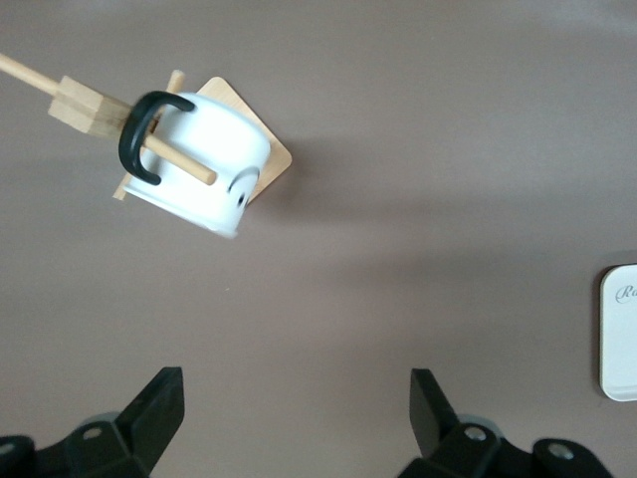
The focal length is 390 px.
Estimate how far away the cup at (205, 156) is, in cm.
28.2
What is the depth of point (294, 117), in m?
0.56
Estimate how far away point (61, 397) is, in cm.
60.4
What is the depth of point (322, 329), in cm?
59.7
